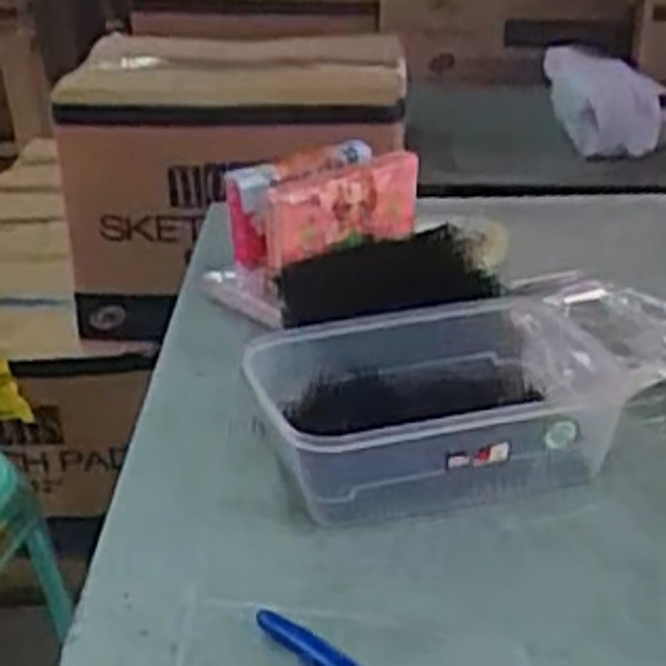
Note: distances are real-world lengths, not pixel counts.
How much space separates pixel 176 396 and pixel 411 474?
236mm

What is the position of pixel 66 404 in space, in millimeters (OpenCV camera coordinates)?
(-423, 114, 1923)

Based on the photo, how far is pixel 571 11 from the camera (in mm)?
2350

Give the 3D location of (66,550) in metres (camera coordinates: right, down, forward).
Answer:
(-0.439, 0.359, 1.987)

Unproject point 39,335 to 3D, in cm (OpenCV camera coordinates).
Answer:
(-48.6, 0.4, 200.7)

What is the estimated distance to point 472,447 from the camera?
2.484 feet

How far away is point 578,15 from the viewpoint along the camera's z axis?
92.75 inches

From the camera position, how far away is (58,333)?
200.4cm

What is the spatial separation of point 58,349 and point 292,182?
1022mm

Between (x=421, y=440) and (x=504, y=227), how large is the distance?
576 millimetres

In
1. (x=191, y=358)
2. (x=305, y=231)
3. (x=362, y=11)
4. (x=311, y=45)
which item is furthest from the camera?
(x=362, y=11)

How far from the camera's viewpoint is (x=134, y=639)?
681 millimetres

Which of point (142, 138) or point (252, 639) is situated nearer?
point (252, 639)

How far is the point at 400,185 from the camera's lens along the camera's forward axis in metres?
1.12

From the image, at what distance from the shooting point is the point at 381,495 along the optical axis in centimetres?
76.2

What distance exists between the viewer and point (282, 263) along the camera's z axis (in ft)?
3.54

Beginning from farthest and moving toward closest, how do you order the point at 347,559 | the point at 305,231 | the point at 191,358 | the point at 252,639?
the point at 305,231
the point at 191,358
the point at 347,559
the point at 252,639

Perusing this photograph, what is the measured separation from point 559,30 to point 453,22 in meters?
0.21

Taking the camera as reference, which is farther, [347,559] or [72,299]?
[72,299]

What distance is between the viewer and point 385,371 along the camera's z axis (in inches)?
35.22

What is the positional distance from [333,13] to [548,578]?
7.149 ft

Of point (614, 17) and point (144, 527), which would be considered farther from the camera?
point (614, 17)

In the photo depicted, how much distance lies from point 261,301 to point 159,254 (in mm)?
773
